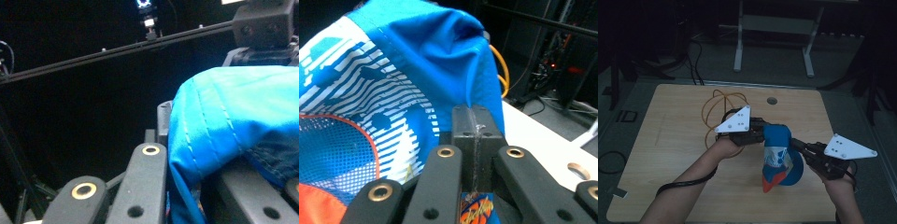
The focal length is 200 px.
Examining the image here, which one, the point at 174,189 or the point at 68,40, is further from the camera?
the point at 68,40

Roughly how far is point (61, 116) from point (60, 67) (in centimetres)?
39.6

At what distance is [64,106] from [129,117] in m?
0.400

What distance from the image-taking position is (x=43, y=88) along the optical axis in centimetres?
121.3

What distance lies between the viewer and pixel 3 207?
4.173ft

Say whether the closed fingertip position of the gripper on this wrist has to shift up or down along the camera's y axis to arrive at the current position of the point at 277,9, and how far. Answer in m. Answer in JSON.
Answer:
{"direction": "up", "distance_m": 0.088}

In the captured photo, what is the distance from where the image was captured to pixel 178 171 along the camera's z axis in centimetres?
6.9

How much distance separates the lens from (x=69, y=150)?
1.333 metres

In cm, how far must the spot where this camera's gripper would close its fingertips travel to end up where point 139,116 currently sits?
116.6

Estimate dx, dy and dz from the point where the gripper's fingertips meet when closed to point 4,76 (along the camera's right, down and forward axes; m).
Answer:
(-0.710, -0.176, 0.877)

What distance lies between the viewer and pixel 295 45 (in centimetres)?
17.0

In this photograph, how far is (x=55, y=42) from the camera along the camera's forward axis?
118.5cm

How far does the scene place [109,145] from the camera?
1.335 metres

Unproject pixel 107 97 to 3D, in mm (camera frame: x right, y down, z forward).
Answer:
(-251, -88, 1242)

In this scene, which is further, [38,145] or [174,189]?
[38,145]

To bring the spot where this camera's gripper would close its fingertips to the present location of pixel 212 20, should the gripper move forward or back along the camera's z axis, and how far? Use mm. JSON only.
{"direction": "forward", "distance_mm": 918}

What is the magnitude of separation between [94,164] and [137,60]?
29.33 inches

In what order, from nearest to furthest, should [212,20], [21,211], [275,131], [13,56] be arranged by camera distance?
[275,131], [212,20], [13,56], [21,211]

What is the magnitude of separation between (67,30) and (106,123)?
59.1cm

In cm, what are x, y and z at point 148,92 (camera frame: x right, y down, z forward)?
(-0.1, -12.2, 123.0)

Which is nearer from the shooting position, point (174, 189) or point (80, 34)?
point (174, 189)

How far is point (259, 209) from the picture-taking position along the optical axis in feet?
0.167

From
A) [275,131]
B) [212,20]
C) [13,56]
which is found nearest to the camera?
[275,131]

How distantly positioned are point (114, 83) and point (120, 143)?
39.1cm

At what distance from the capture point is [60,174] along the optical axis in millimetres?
1380

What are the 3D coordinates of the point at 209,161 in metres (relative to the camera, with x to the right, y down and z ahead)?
(0.019, 0.016, 0.065)

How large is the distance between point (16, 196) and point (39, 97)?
661mm
